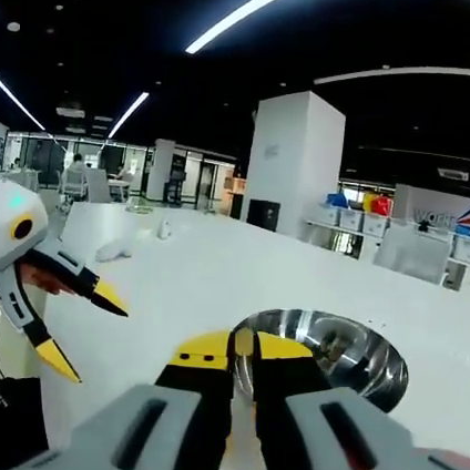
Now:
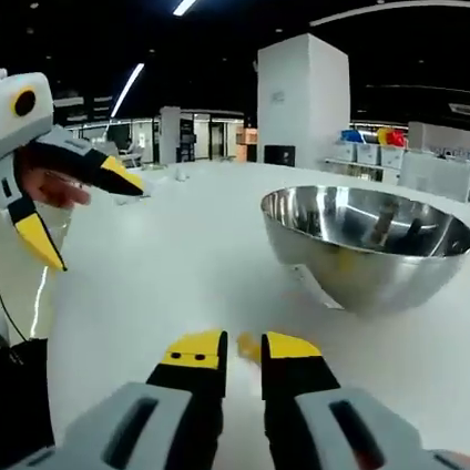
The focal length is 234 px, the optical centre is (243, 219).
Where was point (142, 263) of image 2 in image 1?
[122, 349]
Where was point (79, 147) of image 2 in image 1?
[73, 264]
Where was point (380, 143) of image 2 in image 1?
[365, 210]
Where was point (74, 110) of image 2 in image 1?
[74, 122]
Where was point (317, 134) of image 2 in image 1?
[304, 194]
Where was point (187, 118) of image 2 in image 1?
[181, 154]
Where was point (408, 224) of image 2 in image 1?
[357, 358]
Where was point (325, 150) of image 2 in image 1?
[309, 210]
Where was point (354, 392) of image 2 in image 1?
on the gripper
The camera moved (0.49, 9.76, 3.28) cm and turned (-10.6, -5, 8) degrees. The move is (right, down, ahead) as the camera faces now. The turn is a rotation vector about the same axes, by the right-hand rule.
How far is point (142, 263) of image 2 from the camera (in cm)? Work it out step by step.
Match in image 1: (122, 349)
Lens distortion: too large to triangulate
Depth ~ 27.4 cm
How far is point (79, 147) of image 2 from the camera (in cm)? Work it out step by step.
Match in image 1: (73, 264)
Lens distortion: too large to triangulate
Depth ~ 17.5 cm
